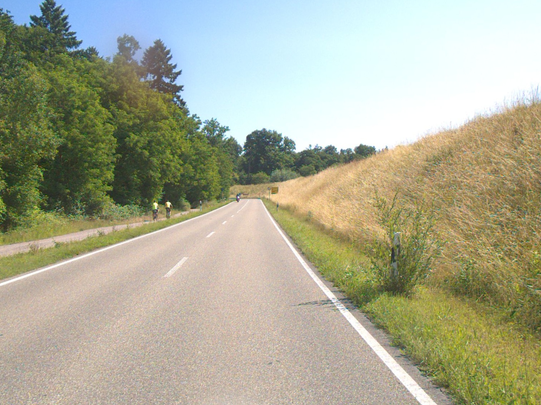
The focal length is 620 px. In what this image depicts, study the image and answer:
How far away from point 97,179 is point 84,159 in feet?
9.97

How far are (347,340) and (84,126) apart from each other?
43741mm

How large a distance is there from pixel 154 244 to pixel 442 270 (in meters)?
11.3

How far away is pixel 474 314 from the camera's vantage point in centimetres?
803

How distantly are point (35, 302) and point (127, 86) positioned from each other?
44.9 meters

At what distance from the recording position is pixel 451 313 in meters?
7.54

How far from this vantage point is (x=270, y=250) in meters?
18.0

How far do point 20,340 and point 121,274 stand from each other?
5666 millimetres

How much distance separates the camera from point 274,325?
7513 millimetres

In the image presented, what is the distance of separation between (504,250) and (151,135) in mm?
43809

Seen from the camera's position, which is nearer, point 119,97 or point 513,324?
point 513,324

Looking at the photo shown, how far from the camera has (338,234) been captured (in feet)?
76.8

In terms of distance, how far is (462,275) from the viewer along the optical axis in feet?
33.3

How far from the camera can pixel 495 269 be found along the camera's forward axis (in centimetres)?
907

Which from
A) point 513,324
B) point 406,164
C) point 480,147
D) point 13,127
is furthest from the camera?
point 13,127

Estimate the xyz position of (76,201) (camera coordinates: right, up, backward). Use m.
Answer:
(-13.44, 0.09, -42.52)

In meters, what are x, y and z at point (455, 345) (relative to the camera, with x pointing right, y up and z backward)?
(1.75, -1.29, -5.93)

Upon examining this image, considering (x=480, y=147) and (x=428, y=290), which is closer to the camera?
(x=428, y=290)

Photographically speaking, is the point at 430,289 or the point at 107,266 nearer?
the point at 430,289

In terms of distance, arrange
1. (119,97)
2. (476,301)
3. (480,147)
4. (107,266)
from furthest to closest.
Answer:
(119,97), (480,147), (107,266), (476,301)

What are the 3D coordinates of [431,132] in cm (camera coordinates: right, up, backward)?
(774, 323, -3006)

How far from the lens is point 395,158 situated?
1213 inches

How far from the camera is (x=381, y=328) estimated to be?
7.45m
